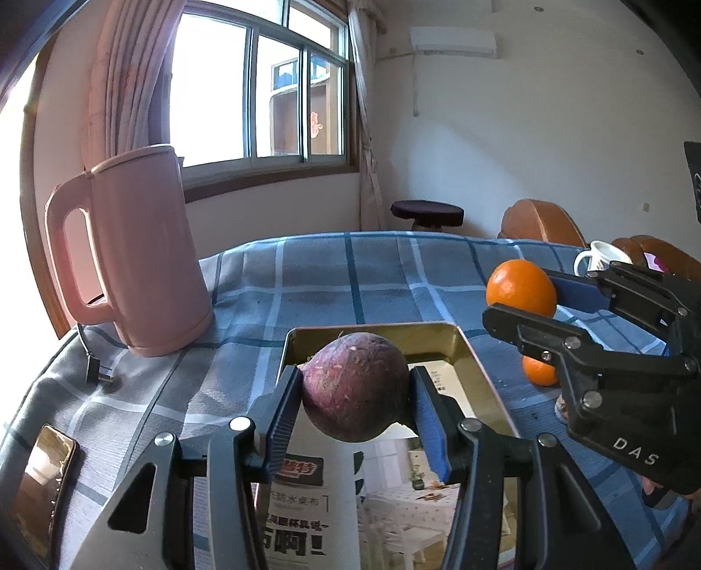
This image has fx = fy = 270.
The camera is separated from the orange @ (521, 287) by 10.6 cm.
For the tray @ (468, 353) versus the blue checked tablecloth @ (373, 272), closer to the camera is the tray.
The straight-line distance between the tray @ (468, 353) and the purple fruit @ (354, 386) is 13.7 cm.
Between the pink kettle @ (144, 254) and the purple fruit @ (354, 386), the one closer to the camera is the purple fruit.
The direct distance between the blue checked tablecloth @ (373, 272) and the orange @ (521, 287) works out to 27.8 cm.
